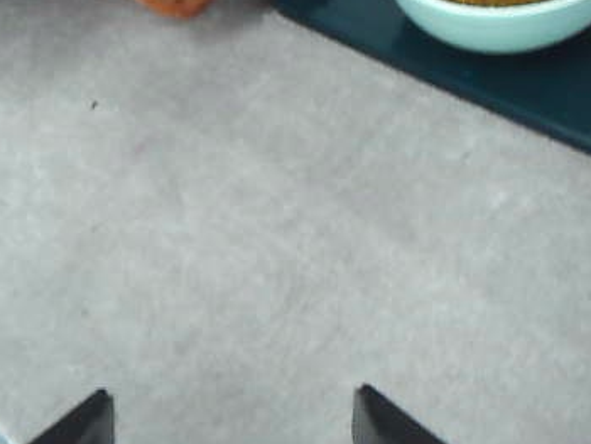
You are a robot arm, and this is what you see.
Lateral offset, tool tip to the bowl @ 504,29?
112 mm right, approximately.
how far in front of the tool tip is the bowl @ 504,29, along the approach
Looks like 217 mm.
